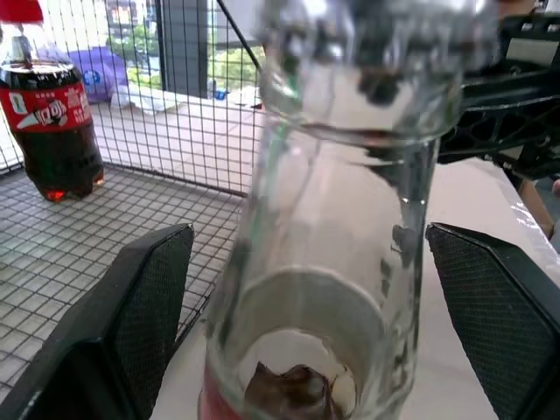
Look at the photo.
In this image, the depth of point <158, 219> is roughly 30.3cm.
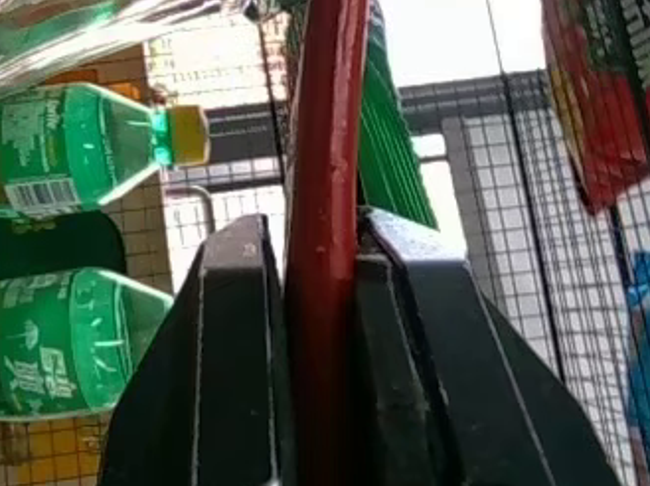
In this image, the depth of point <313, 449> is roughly 7.1cm.
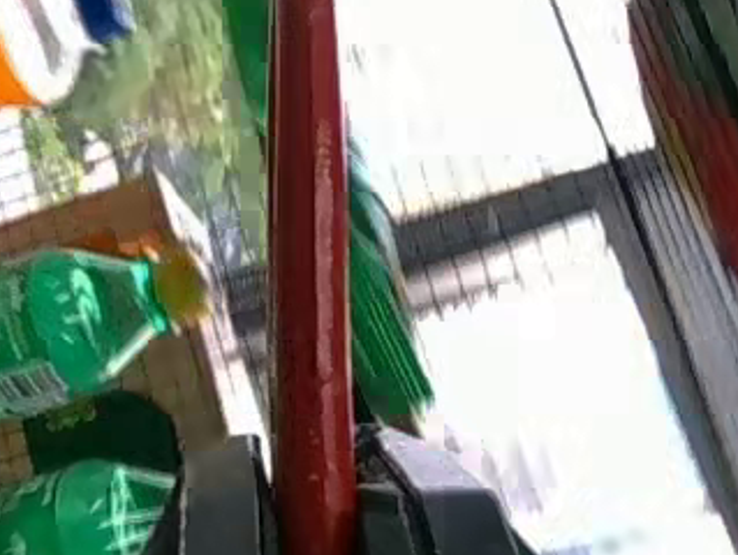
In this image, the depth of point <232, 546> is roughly 6.8cm.
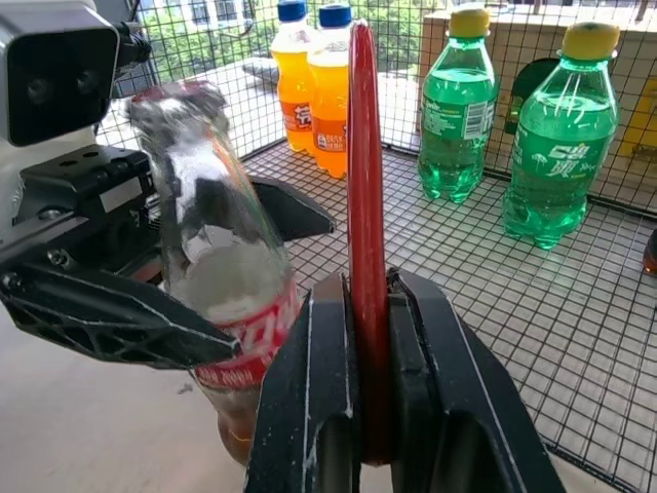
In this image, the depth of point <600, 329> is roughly 26.1cm.
